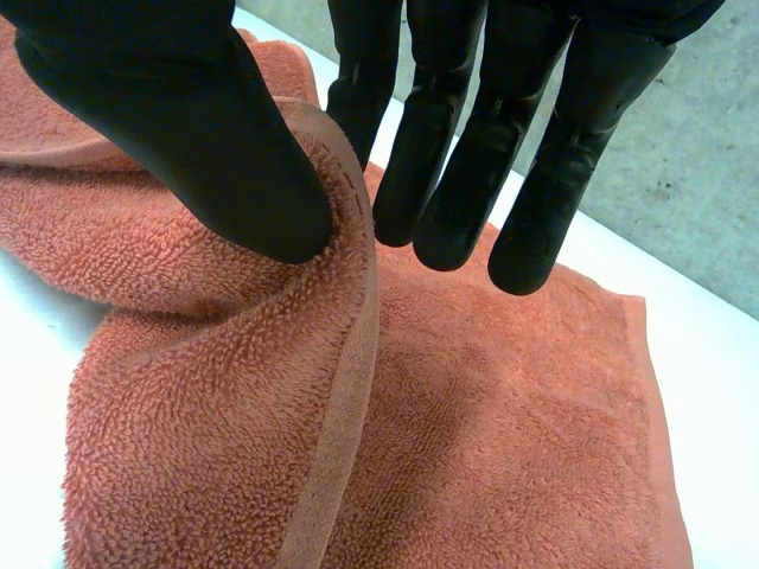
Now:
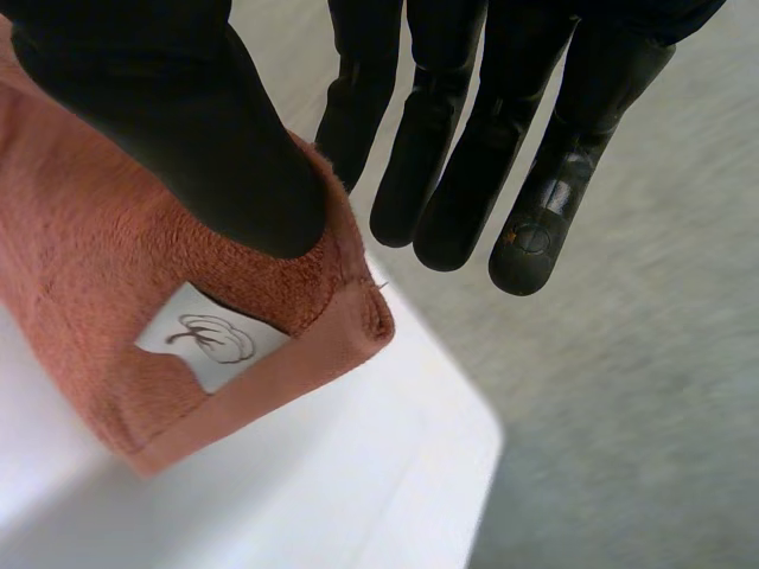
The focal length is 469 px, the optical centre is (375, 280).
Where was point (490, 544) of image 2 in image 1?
out of view
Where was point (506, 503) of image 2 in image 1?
out of view
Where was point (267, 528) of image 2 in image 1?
out of view
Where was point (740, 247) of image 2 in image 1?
out of view
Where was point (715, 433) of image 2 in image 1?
out of view
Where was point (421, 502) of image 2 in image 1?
out of view
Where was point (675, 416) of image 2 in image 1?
out of view
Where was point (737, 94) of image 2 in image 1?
out of view
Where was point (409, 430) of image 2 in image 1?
out of view
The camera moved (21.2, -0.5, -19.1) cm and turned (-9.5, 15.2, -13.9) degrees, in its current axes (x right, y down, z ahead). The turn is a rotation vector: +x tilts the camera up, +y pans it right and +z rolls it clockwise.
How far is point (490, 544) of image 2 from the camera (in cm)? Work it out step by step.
Match in image 1: out of view, so can't triangulate
Depth by eye ~ 89.6 cm
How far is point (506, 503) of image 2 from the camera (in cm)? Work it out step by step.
Match in image 1: out of view, so can't triangulate
Depth by eye ~ 85.7 cm
